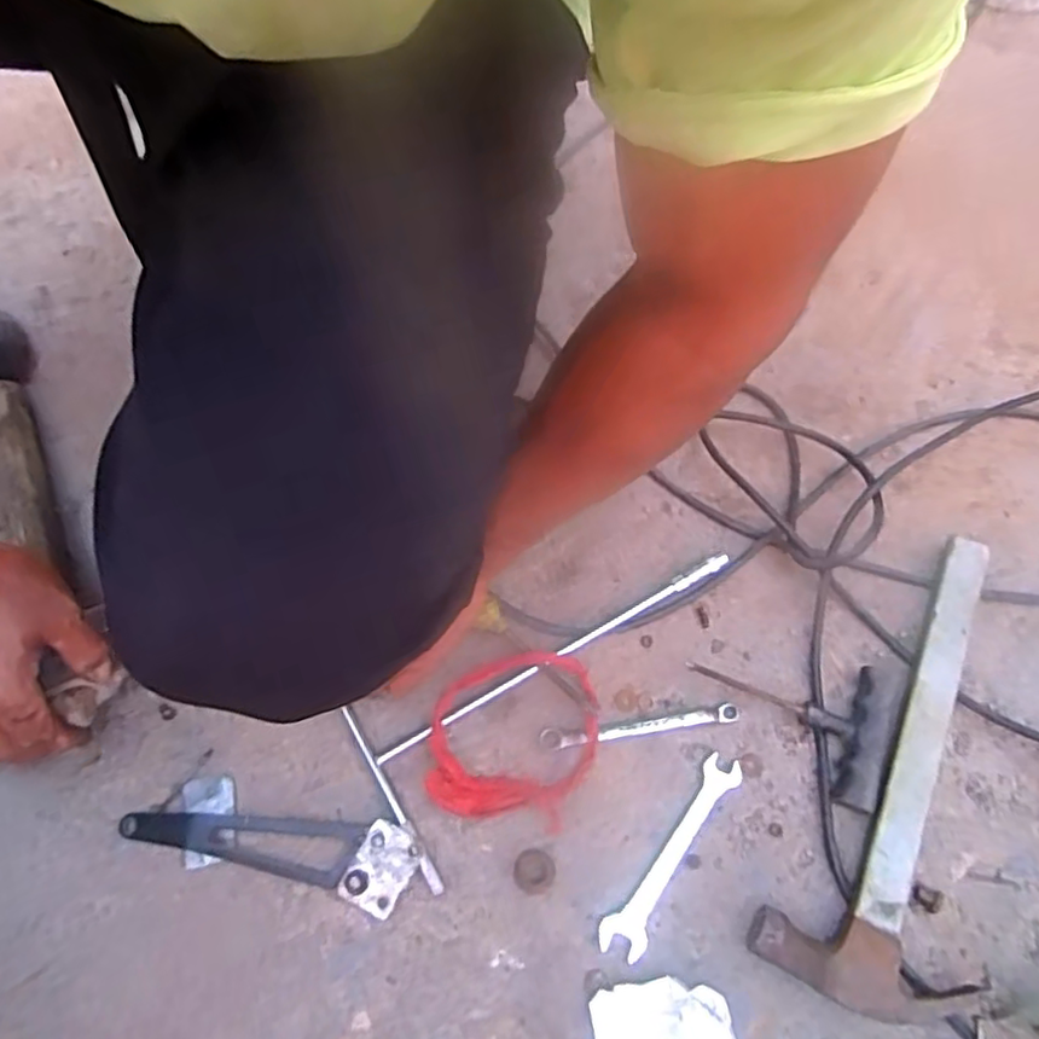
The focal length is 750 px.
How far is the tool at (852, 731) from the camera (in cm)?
51.7
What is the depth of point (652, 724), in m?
0.509
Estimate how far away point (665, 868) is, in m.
0.478
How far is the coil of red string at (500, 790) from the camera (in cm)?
50.5
